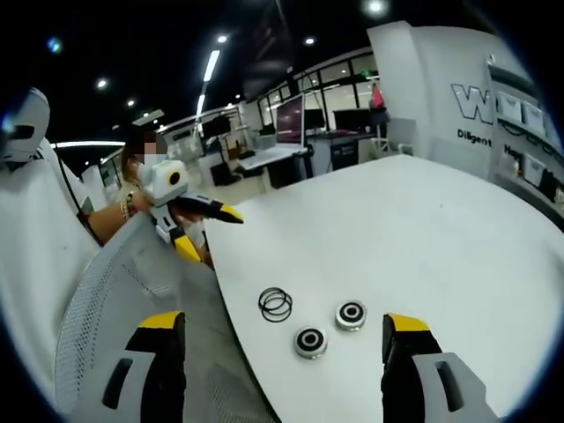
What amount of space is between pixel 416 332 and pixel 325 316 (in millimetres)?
178

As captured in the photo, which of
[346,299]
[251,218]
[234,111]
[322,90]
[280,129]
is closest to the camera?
[346,299]

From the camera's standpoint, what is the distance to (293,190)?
0.643 m

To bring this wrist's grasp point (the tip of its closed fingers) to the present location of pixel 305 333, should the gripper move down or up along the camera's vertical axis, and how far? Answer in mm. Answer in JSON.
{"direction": "down", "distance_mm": 68}

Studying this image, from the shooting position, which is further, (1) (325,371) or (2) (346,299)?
(2) (346,299)

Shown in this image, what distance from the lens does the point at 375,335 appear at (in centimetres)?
18.4

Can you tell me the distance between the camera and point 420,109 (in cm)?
142.2

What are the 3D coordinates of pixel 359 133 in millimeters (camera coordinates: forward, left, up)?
(2107, -984, 1198)

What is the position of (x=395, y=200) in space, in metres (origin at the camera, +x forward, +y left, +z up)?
(0.468, -0.320, 0.069)

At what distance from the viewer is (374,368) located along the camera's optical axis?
0.146m

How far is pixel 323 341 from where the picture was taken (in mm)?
182

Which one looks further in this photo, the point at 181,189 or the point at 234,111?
the point at 234,111

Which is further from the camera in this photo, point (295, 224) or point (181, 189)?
point (295, 224)

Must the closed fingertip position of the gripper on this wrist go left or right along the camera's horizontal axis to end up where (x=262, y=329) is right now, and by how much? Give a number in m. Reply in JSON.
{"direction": "left", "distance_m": 0.035}

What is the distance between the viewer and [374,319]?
205 mm

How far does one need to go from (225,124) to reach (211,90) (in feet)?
5.069

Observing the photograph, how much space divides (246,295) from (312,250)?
15.1 centimetres

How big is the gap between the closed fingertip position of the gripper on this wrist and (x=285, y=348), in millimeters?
118

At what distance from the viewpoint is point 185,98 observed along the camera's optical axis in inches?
129.13

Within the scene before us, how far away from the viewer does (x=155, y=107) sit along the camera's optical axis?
2.949 meters

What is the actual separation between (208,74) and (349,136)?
2806 mm

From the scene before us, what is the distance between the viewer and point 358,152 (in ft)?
6.964

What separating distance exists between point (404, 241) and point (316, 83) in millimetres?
4509

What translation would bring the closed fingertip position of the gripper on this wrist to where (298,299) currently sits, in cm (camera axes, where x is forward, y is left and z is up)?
(13.9, -1.7, -5.1)

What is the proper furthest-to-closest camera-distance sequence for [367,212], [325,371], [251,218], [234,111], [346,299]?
[234,111] → [251,218] → [367,212] → [346,299] → [325,371]

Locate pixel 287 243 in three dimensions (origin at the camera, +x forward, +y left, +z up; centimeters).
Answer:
(38.8, -0.7, -4.0)

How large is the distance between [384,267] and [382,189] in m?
0.364
